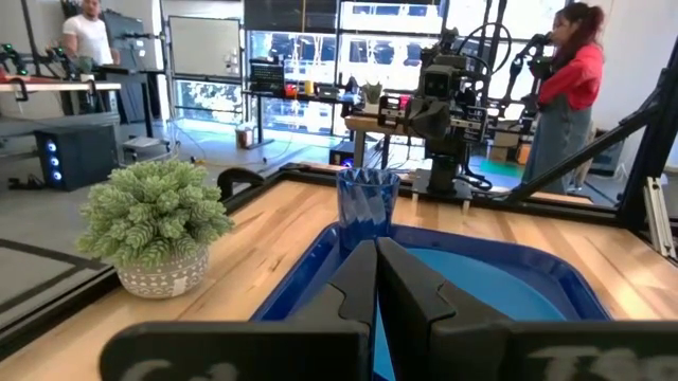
- Hey, which is nearer the camera, the point at column 23, row 142 or the point at column 113, row 102?
- the point at column 23, row 142
- Tell which is farther away: the point at column 647, row 40 or the point at column 477, row 235.
- the point at column 647, row 40
- The point at column 283, row 72 is how far from the camera? No need to be exact.
- 3.6m
- Report the depth value at the point at column 88, row 126. No need to be exact.
- 3.0m
- How far is the point at column 354, row 96 from me, looking through this camera? No need to be exact.
- 3.6m
- How far from the point at column 283, row 72 is the point at column 647, row 40? No need to be exact.
- 3.6m
